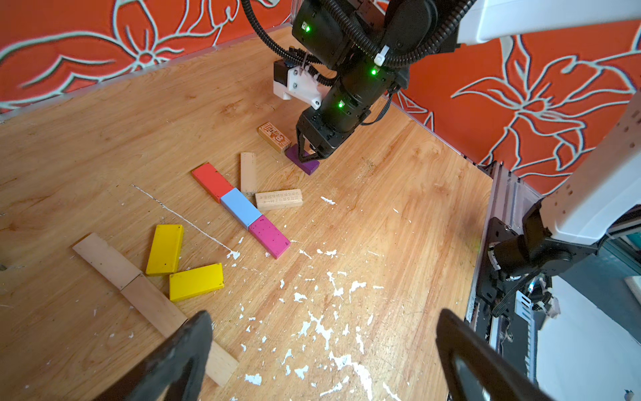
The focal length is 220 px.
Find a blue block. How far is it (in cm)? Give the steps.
Pixel: (234, 201)
Opposite edges: (227, 193), (254, 221)
Apparent size = √((254 − 227)² + (221 − 193)²) = 39 px
Real size ≈ 5.9 cm
Distance from the camera = focal length × real size / apparent size = 220 × 5.9 / 39 = 33.3 cm
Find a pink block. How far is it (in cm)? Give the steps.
Pixel: (263, 230)
Opposite edges: (254, 221), (284, 251)
Apparent size = √((284 − 254)² + (251 − 221)²) = 42 px
Real size ≈ 6.1 cm
Distance from the camera = focal length × real size / apparent size = 220 × 6.1 / 42 = 32.0 cm
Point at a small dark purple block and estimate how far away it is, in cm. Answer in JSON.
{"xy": [305, 167], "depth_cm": 41.8}
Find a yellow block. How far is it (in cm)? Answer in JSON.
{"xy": [168, 237], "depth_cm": 29.1}
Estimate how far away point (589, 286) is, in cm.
50.0
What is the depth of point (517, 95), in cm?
54.1
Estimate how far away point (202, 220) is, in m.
0.33
